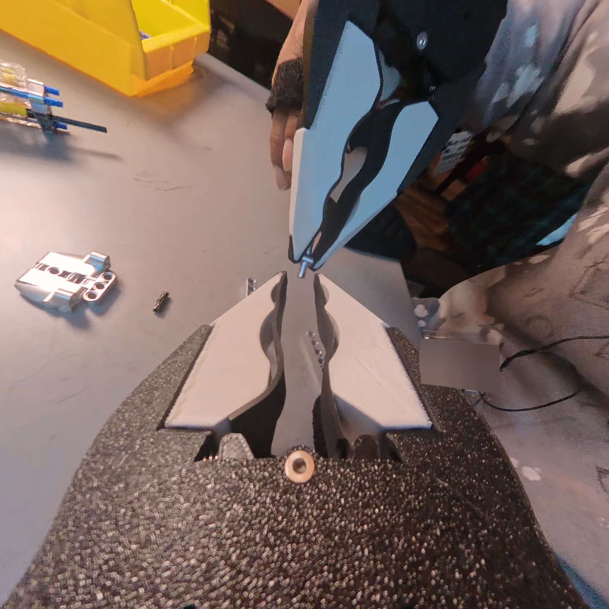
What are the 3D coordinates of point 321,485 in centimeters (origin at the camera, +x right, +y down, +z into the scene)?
(0.3, 3.5, 4.9)

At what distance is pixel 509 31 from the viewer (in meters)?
0.20

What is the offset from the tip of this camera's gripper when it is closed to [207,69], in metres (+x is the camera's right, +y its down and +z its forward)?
(-0.163, -0.383, 0.280)

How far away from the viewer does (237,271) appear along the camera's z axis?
0.737 feet

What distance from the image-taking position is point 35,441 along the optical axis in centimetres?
11.6

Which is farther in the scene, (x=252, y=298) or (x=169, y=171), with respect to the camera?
(x=169, y=171)

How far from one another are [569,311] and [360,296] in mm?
171

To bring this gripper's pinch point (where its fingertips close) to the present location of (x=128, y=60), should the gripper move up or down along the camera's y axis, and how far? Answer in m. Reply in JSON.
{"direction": "up", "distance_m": 0.232}

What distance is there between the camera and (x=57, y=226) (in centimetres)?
17.4

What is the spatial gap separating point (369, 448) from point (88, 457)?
2.62 inches

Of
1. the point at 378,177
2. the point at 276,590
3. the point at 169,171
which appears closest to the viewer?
the point at 276,590

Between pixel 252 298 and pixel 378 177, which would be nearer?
pixel 252 298

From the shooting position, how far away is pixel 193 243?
220mm

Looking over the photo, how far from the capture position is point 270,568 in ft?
0.13

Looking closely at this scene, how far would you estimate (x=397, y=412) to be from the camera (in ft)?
0.22

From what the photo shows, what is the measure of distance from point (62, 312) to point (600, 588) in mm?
349

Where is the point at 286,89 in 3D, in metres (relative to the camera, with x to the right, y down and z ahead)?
(-0.009, -0.110, 0.131)

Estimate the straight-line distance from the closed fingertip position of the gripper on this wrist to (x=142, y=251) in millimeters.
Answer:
132

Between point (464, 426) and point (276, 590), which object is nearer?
point (276, 590)

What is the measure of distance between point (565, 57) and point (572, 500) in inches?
14.14

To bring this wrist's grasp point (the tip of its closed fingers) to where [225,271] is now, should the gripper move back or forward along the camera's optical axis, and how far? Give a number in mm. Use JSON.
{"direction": "forward", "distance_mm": 66}

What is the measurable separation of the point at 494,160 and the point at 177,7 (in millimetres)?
1574

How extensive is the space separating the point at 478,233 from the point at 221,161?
1.55 m

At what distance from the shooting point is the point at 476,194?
1426 millimetres

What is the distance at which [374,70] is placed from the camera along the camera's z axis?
0.11 m

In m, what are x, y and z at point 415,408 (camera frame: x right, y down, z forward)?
(0.030, 0.028, 0.068)

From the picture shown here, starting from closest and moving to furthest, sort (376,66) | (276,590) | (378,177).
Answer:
(276,590)
(376,66)
(378,177)
